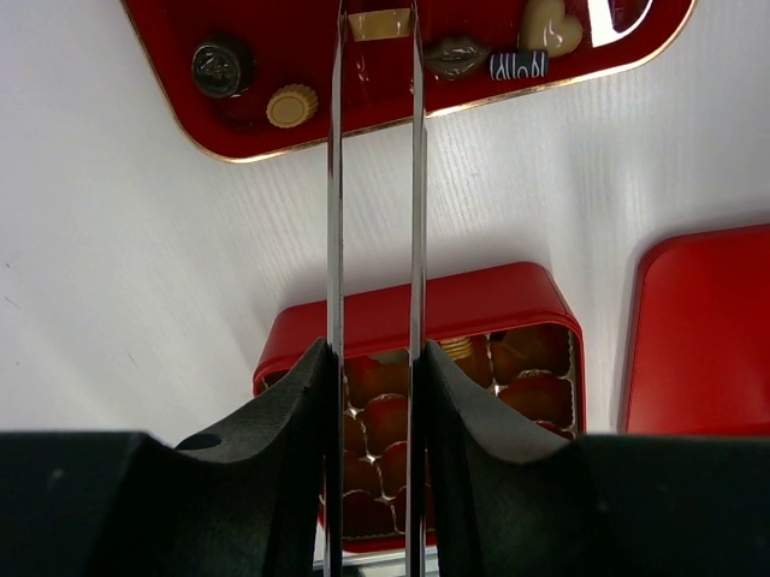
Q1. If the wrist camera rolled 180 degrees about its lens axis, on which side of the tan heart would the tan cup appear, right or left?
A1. right

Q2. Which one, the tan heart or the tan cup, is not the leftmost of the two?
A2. the tan heart

